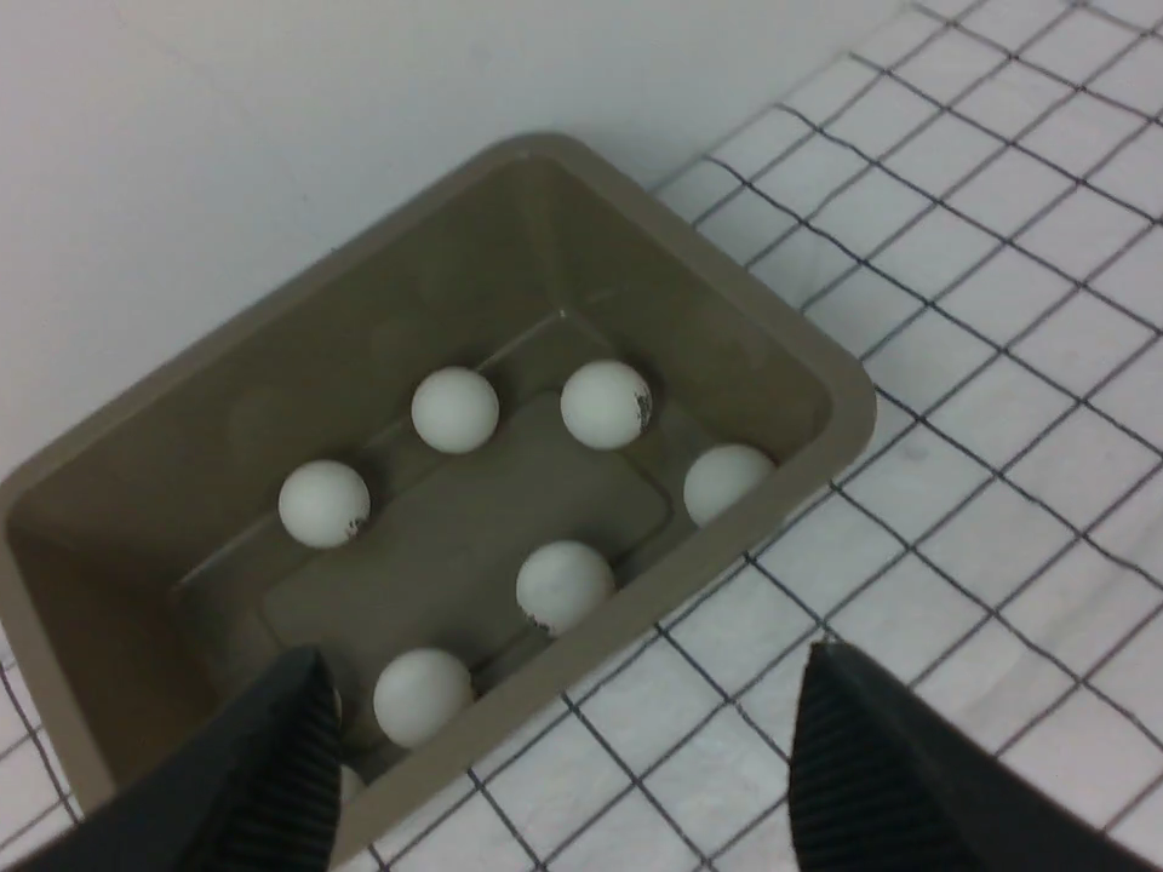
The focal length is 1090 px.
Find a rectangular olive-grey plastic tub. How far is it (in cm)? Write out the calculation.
Location: (800, 353)
Edges: (57, 753), (740, 269)
Size in the image = √((740 − 57)² + (753 − 269)²) = 837 px
Physical size ≈ 29.3 cm
Distance from the camera = focal length × physical size ÷ size in the image = 1090 × 29.3 ÷ 837 = 38.2 cm
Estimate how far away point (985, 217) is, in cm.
53.3
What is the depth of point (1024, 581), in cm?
42.6
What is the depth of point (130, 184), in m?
0.389
